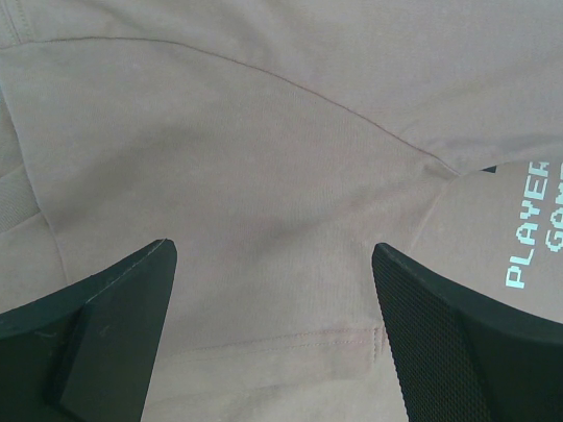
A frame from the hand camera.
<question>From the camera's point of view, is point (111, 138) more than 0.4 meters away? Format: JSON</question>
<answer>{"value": false}</answer>
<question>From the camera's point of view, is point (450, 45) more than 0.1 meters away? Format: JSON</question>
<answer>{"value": true}</answer>
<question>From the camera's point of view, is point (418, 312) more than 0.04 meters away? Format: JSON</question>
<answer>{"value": true}</answer>
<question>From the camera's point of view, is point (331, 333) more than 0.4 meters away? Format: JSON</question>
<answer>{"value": false}</answer>
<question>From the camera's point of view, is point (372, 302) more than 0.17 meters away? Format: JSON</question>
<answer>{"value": true}</answer>
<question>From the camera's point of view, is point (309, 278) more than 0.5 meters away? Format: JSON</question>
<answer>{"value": false}</answer>
